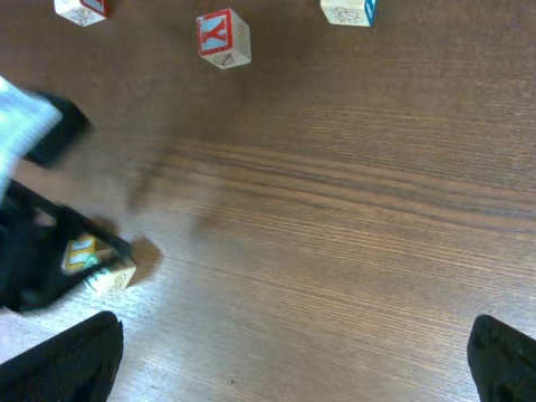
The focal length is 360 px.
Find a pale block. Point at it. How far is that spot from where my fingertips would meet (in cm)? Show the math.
Where the fingertips would meet: at (293, 332), depth ≈ 9.5 cm
Pale block: at (223, 29), depth ≈ 27.2 cm
Forward = object depth − fingertip depth = 27.2 − 9.5 = 17.7 cm
Right of the fingertips ≈ -5.3 cm
Down from the fingertips ≈ -16.3 cm
Straight-line distance = √(forward² + right² + down²) = √(17.7² + (-5.3)² + (-16.3)²) = 24.6 cm
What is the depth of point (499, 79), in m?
0.239
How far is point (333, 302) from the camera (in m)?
0.277
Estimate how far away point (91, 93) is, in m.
0.356
